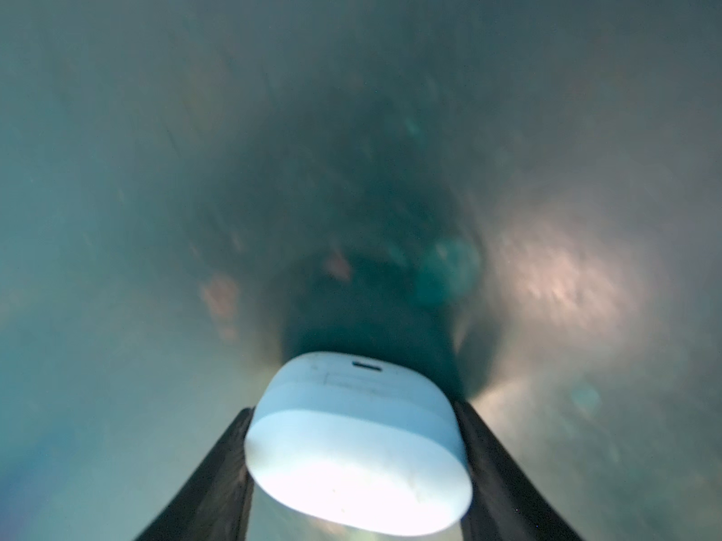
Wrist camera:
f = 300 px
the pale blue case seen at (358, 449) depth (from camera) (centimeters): 7.3
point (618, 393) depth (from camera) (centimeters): 8.8
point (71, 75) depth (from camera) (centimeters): 7.0
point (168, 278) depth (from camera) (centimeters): 9.3
